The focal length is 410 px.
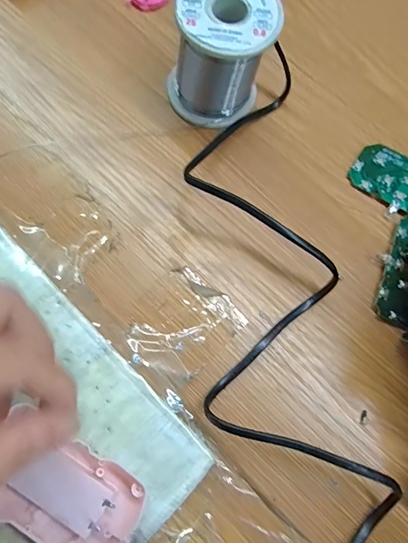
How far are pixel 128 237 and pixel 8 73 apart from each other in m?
0.157

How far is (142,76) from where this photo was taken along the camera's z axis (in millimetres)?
309

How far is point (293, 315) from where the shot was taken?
0.865ft

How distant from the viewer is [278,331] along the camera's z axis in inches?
10.11

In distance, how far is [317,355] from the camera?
0.850 feet

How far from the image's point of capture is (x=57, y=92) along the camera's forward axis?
0.975 feet

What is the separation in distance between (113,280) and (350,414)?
0.165 m

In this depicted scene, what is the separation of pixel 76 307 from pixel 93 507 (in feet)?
0.365

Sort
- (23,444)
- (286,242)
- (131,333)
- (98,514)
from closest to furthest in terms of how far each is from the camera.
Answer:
(23,444) → (98,514) → (131,333) → (286,242)

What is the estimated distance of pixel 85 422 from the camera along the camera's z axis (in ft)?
0.716

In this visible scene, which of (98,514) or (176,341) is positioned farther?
(176,341)

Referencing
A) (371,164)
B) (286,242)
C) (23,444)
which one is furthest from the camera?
(371,164)

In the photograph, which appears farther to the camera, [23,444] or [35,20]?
[35,20]

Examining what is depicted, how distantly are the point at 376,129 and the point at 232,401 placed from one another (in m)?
0.222

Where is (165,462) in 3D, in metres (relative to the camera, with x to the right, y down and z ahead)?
(-0.023, 0.107, 0.218)

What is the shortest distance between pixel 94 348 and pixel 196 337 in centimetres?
6.2

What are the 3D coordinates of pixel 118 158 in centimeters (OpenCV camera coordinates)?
(-6.1, -7.4, 28.3)

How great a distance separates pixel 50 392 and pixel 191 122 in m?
0.221

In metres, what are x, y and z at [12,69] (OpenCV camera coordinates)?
(-0.142, -0.145, 0.301)

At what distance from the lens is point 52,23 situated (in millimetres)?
322

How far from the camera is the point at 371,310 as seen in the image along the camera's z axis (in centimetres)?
27.3

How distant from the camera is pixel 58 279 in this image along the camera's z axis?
245mm

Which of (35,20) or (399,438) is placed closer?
(399,438)
